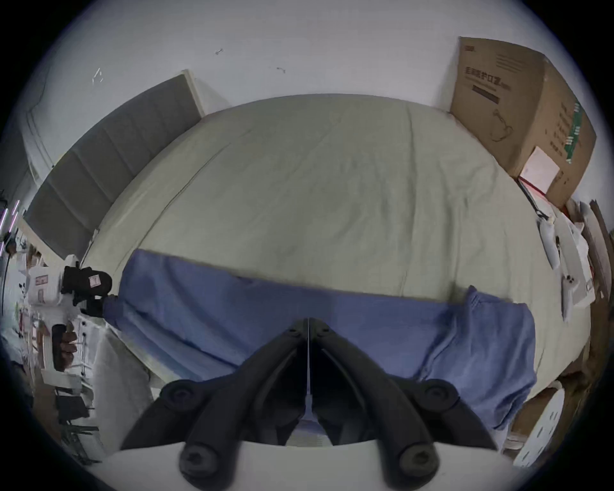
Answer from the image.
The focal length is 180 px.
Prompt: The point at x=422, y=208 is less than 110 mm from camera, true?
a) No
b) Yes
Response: a

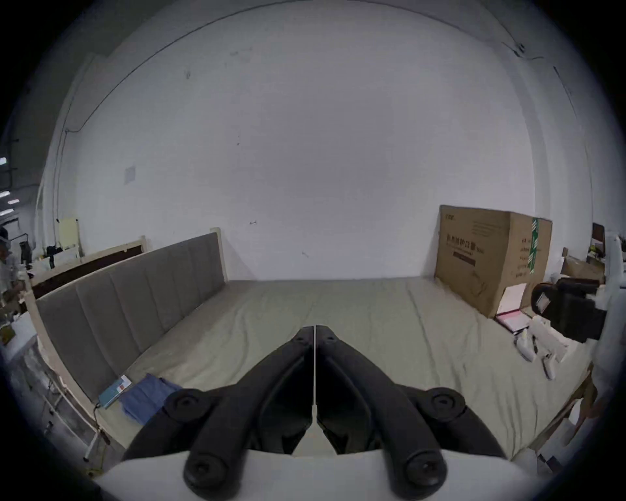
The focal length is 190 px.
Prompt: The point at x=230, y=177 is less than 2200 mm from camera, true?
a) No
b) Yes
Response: b

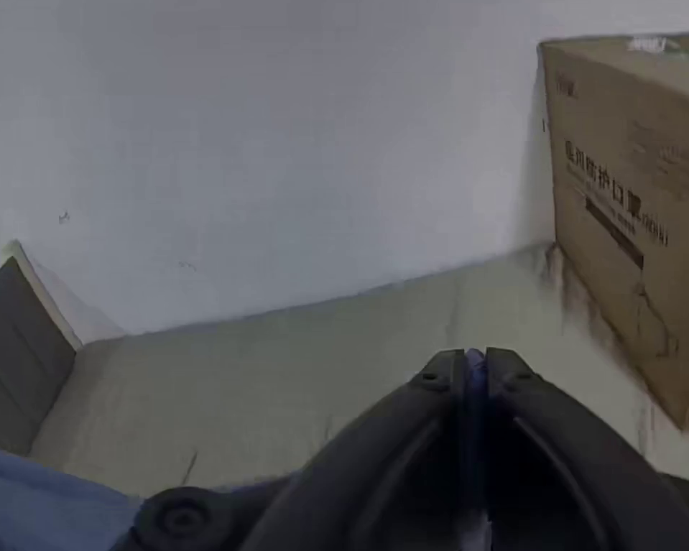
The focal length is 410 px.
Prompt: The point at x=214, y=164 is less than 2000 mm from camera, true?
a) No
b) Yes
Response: b

